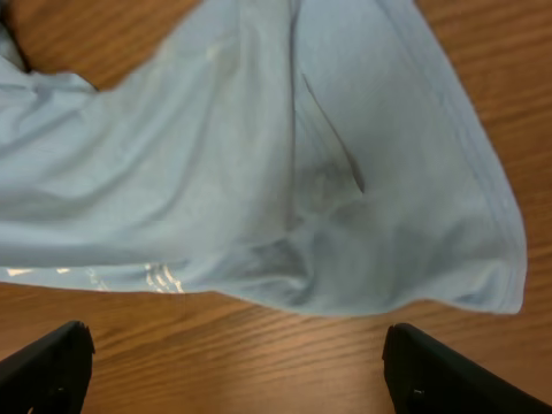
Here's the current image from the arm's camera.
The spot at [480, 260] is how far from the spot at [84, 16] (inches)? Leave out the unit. 13
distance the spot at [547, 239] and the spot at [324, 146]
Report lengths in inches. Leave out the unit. 6
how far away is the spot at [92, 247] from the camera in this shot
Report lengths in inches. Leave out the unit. 12
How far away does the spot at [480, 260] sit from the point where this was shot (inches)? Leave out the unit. 11
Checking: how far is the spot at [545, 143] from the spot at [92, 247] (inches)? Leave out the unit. 13
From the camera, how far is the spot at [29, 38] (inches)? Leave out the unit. 10
